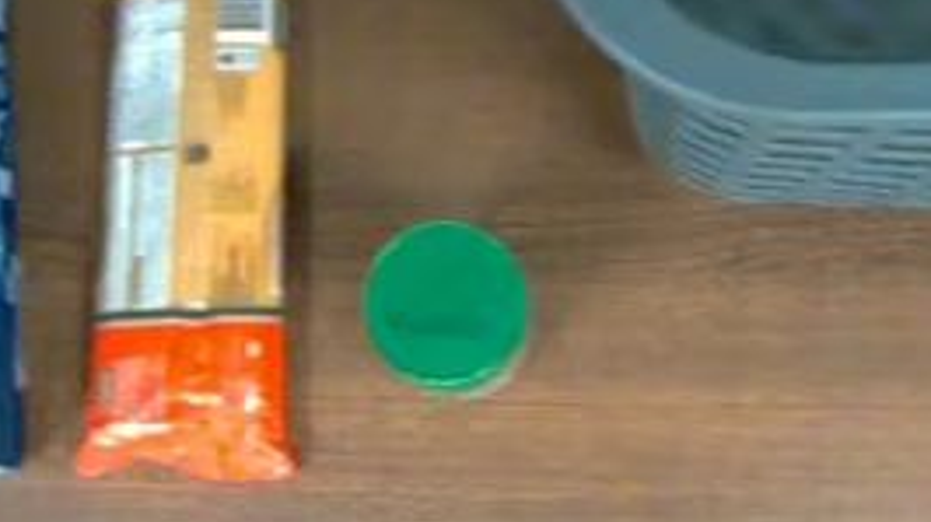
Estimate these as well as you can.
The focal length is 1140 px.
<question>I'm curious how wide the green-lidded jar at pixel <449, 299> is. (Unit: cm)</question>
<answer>About 6.4 cm</answer>
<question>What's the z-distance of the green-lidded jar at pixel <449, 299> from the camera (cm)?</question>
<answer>About 45.2 cm</answer>
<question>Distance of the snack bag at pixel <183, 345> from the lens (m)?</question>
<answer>About 0.508 m</answer>
